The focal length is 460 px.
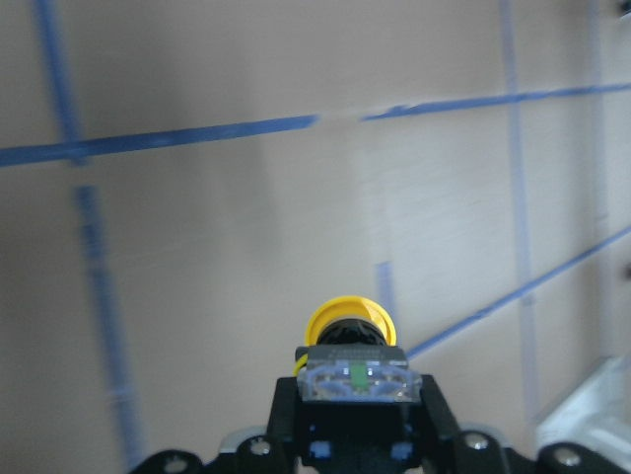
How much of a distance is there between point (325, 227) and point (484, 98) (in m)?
0.276

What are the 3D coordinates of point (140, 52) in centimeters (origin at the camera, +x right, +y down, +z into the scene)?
(-11.7, -12.2, 30.1)

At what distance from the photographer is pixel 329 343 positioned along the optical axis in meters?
0.172

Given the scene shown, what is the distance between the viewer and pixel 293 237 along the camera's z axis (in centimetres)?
37.9

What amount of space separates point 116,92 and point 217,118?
0.228 ft

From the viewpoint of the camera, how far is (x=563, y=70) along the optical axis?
63.9 cm

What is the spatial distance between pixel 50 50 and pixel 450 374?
0.471 metres

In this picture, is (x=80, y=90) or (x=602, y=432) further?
(x=602, y=432)

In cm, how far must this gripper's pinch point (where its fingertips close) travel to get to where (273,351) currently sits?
21.9

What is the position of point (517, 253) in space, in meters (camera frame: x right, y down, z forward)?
(0.255, 0.018, 0.587)

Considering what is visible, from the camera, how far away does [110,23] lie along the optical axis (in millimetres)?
289

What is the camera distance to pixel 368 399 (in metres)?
0.125

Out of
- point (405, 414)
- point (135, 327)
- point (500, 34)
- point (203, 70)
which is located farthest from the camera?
point (500, 34)

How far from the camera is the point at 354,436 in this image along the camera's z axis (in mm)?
124

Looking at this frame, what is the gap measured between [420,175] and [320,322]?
12.35 inches

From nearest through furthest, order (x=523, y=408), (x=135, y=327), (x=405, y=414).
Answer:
(x=405, y=414) → (x=135, y=327) → (x=523, y=408)

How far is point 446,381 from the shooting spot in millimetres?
510

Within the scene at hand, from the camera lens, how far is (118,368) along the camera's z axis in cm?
29.9

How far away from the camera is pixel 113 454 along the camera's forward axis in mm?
300

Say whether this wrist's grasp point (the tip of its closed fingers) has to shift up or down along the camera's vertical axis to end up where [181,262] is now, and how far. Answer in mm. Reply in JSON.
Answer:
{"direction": "up", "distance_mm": 41}

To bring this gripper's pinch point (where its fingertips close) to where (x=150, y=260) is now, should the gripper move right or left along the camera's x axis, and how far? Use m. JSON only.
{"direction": "left", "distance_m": 0.126}

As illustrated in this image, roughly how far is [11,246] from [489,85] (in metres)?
0.501

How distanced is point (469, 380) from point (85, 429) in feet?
1.352

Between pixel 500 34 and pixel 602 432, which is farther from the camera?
pixel 602 432

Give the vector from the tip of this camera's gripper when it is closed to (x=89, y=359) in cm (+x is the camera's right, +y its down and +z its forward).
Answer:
(-15.7, 1.9, 12.8)

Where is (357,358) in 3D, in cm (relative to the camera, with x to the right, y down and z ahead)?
(1.2, 3.8, 14.4)

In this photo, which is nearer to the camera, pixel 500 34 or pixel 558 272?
pixel 500 34
